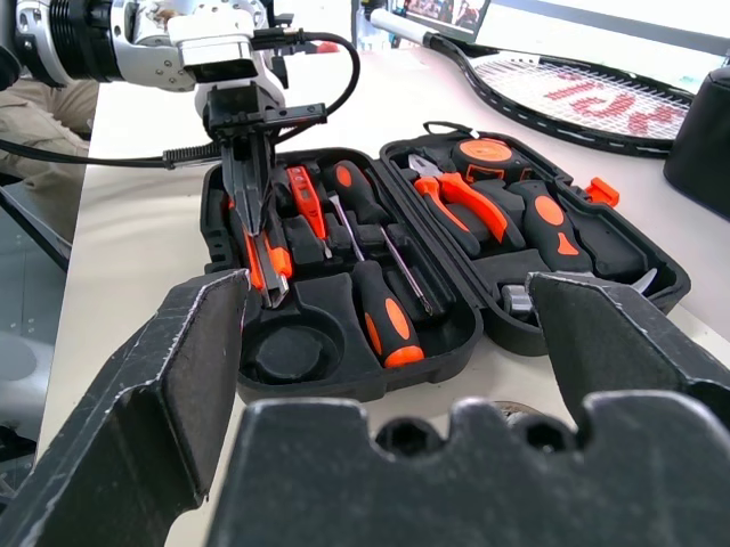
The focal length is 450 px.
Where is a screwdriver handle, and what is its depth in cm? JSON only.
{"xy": [391, 333], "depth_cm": 24.2}
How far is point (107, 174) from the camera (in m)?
0.410
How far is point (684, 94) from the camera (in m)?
0.550
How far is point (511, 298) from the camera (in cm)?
26.7
